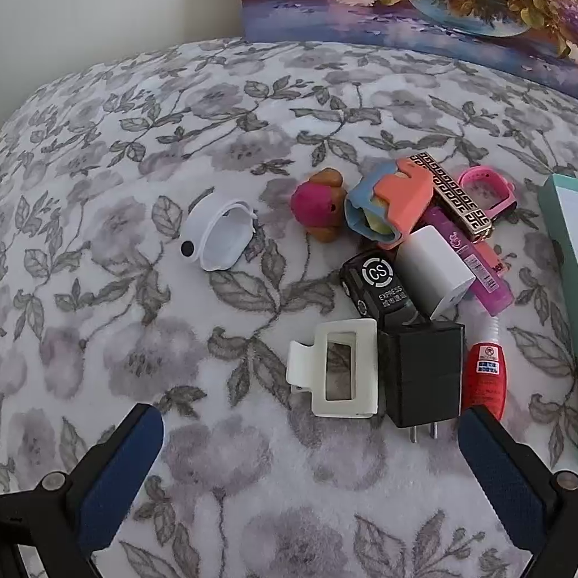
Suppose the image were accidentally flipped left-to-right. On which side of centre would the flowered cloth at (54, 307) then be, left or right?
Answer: right
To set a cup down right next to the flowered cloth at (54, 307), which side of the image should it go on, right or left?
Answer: left
